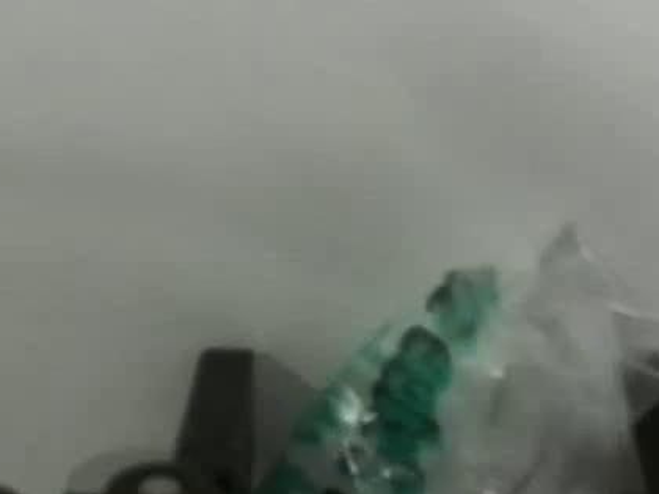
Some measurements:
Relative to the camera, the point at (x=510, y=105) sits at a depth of 0.152 m.
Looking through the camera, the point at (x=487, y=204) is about 0.156 m away.
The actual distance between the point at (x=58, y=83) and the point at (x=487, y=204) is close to 0.058 m.
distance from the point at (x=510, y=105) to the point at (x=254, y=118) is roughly 0.033 m
